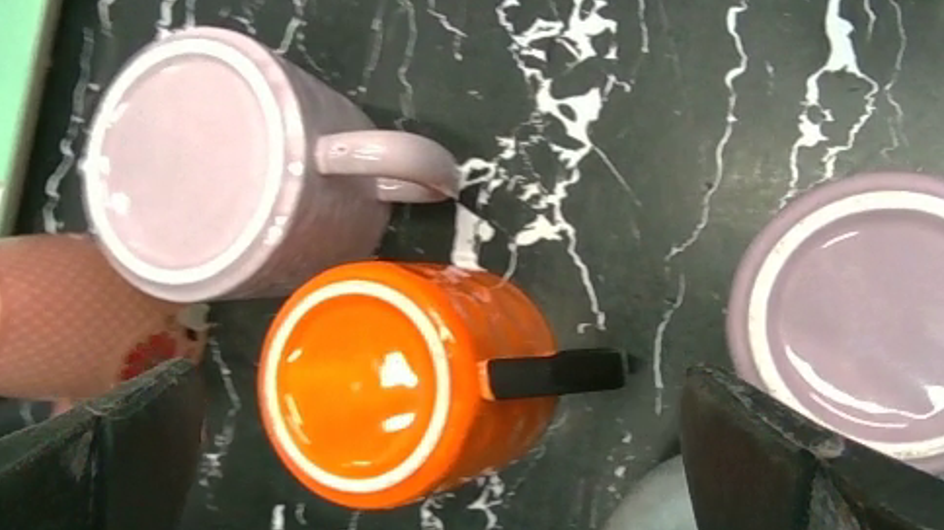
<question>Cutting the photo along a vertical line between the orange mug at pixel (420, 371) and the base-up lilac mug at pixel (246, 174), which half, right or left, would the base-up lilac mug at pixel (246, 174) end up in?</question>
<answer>Left.</answer>
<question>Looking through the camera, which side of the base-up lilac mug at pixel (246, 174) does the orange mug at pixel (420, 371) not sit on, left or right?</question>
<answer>Left.</answer>
